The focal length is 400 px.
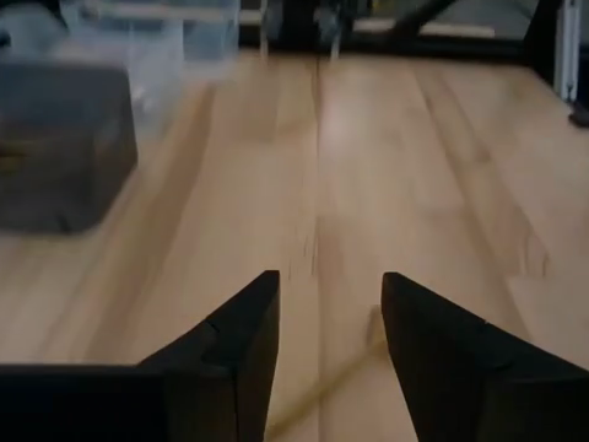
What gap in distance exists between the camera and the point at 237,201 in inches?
13.60

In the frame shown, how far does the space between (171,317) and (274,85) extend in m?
0.36

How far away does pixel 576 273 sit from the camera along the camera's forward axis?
11.82 inches

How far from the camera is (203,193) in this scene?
13.86 inches

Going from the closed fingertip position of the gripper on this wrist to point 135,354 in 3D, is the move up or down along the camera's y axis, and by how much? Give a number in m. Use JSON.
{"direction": "down", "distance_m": 0.060}

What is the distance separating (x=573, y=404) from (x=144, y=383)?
0.04 metres

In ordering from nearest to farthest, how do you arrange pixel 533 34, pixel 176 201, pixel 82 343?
1. pixel 82 343
2. pixel 176 201
3. pixel 533 34

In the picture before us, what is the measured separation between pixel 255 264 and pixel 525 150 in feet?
1.10

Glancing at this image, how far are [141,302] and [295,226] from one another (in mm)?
129

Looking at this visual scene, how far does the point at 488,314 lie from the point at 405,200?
0.13 meters

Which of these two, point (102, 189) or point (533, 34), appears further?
point (533, 34)

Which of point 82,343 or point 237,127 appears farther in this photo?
point 237,127

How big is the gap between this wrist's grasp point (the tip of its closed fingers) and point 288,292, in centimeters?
17.0

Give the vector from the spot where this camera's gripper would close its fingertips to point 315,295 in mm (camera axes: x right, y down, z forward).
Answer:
(3, 31, 166)

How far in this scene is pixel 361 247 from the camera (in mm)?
312

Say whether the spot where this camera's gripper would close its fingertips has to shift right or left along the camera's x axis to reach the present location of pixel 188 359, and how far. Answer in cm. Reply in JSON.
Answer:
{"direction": "left", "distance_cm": 2.8}

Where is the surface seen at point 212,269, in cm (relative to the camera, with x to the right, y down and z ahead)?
(-5.9, 3.5, 28.9)

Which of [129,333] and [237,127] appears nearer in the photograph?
[129,333]

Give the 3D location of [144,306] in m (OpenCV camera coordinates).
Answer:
(-0.099, 0.056, 0.263)

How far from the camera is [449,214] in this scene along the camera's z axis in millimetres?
346

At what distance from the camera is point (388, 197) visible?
0.36m

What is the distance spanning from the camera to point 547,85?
1.871ft

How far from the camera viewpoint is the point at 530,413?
0.05m

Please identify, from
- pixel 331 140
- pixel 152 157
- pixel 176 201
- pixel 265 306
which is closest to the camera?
pixel 265 306

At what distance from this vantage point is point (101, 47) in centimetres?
50.4

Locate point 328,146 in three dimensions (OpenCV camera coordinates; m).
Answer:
(0.036, -0.078, 0.419)
